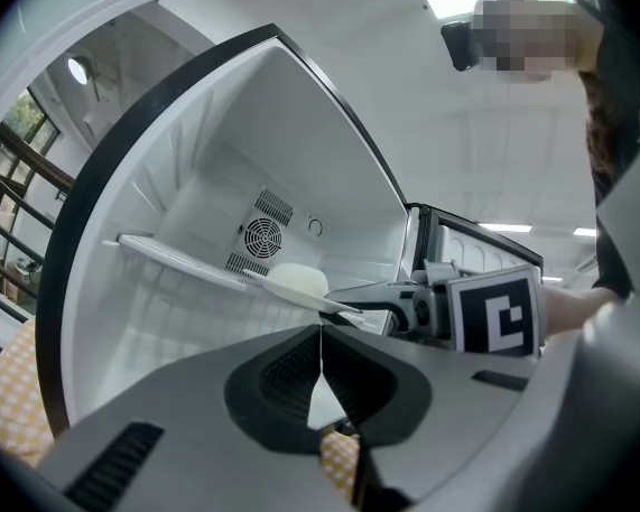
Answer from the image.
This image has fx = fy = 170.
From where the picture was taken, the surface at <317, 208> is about 40.8 centimeters away.
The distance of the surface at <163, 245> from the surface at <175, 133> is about 20.1 centimeters.
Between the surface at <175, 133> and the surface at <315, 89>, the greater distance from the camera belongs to the surface at <315, 89>.
